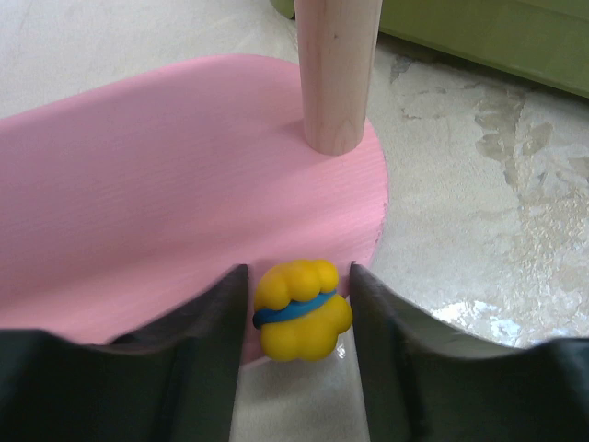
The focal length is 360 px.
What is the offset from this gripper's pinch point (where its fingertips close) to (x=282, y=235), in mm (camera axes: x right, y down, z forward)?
(-7, -14, 14)

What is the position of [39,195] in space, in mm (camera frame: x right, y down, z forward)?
(-132, -16, 180)

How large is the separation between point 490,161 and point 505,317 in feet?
0.291

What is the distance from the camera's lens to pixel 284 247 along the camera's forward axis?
0.529 feet

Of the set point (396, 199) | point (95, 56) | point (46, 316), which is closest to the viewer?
point (46, 316)

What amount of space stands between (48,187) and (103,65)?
0.410ft

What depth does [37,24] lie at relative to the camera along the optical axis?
284 mm

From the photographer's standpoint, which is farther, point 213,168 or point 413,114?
point 413,114

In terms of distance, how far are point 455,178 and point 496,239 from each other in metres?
0.041

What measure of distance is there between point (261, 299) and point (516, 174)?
0.165 m

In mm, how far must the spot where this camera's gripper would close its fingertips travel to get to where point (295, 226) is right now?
24

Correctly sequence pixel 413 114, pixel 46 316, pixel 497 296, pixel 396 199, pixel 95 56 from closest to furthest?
pixel 46 316 → pixel 497 296 → pixel 396 199 → pixel 413 114 → pixel 95 56

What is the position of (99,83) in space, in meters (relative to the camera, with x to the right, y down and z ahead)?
(-0.142, -0.101, 0.252)

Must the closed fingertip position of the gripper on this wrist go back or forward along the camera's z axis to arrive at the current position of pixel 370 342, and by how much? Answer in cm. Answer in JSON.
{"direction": "back", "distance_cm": 4.7}

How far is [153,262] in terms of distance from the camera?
0.530ft

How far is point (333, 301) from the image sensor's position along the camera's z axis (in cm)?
12.6

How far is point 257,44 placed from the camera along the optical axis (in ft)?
0.847

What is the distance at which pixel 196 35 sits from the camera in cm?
26.6

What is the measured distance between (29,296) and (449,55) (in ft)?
0.911

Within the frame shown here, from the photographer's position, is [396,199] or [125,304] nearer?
[125,304]

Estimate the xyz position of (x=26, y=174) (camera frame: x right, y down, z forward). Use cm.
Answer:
(-14.3, -2.7, 18.6)

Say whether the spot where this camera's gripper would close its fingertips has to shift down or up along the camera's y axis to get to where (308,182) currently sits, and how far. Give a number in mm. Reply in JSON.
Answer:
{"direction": "up", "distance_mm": 39}

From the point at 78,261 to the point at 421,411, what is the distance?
160 mm

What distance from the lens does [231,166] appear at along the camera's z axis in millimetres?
181

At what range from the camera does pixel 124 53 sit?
0.864 feet

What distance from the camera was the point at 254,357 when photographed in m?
0.144

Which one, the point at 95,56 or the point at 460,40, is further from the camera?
the point at 95,56
